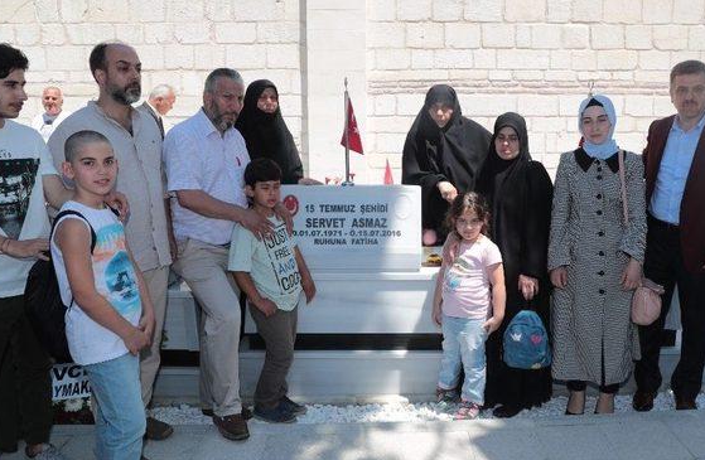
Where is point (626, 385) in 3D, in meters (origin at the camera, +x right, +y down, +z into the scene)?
(1.78, 1.01, 4.40)

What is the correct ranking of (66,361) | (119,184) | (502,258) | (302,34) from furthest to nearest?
(302,34) > (502,258) > (119,184) > (66,361)

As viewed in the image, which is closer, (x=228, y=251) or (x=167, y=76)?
(x=228, y=251)

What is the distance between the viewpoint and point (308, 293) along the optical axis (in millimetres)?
4160

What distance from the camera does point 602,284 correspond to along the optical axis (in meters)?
3.79

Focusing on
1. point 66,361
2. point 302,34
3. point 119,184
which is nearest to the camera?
point 66,361

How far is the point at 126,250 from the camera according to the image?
9.51 ft

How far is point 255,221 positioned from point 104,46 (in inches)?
45.1

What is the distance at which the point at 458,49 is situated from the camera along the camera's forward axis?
29.5 feet

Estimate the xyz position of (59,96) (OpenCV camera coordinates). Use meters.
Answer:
(-3.32, -1.51, 7.87)

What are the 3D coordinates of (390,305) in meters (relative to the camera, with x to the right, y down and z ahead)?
(0.24, 0.49, 4.41)

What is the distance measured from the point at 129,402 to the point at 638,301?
2.69m

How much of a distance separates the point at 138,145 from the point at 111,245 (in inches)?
34.4

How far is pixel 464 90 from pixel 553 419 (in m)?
5.98

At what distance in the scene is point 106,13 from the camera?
9.03 metres

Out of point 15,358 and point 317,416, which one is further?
point 317,416

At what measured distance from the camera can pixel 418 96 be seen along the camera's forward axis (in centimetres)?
903

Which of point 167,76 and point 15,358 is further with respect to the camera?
point 167,76

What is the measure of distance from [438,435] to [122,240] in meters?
1.98

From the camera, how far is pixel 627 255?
376 centimetres

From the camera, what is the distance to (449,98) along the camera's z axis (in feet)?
15.8

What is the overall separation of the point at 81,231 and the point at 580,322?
2.69 m

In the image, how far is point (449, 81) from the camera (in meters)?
9.10
